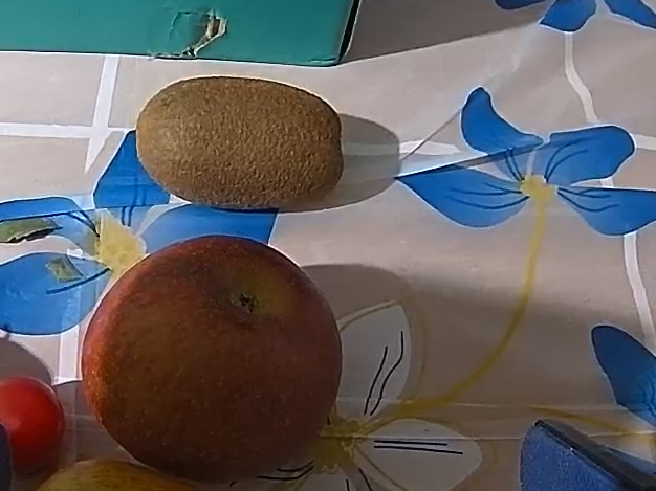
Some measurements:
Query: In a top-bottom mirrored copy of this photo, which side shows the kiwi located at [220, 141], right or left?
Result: left
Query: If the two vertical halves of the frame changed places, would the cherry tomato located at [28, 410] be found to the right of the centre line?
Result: yes
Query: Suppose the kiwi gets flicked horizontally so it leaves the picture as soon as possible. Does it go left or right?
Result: left
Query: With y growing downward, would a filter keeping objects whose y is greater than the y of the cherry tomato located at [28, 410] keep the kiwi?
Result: no
